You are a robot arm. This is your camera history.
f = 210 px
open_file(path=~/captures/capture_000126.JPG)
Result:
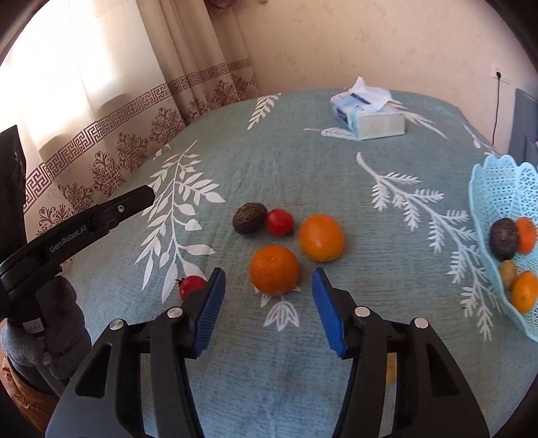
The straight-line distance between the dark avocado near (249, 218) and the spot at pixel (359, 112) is 0.23 m.
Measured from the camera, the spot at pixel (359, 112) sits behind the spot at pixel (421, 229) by 0.10 m.
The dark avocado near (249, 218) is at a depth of 0.20 m.
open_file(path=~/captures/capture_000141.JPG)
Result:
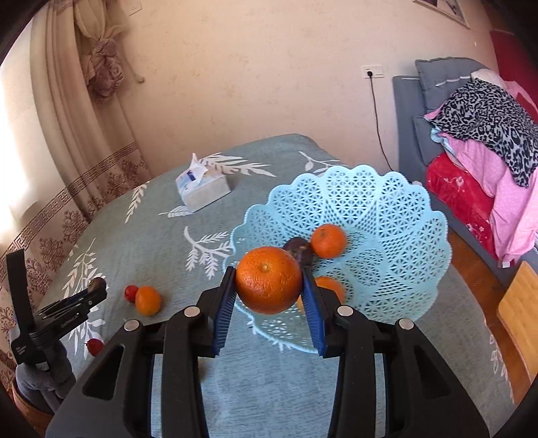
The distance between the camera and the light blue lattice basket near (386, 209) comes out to 0.21 m.
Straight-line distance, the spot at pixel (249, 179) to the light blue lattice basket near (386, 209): 0.29 m.
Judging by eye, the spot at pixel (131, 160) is 0.99 m from the camera.
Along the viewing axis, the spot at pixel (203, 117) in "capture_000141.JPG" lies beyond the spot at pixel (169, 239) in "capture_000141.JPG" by 0.69 m.
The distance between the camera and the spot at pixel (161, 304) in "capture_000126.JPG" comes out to 0.18 m.
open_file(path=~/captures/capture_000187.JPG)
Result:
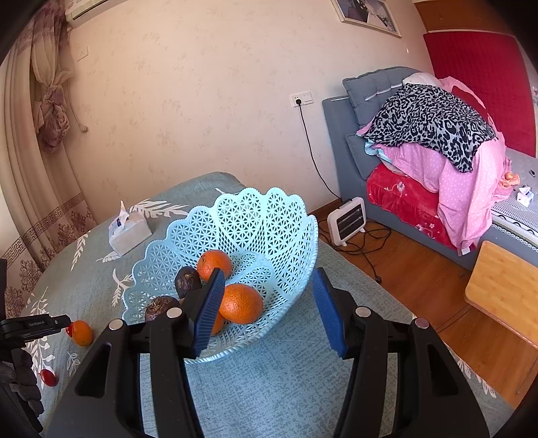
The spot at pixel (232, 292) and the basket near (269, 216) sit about 0.11 m from each other.
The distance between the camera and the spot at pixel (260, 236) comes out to 0.25 m.
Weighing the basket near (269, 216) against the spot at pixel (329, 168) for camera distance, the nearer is the basket near (269, 216).
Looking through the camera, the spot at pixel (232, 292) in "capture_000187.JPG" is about 0.16 m away.
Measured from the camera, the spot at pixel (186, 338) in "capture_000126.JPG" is 0.06 m away.
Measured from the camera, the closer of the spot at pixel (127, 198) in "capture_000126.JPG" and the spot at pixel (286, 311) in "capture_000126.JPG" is the spot at pixel (127, 198) in "capture_000126.JPG".
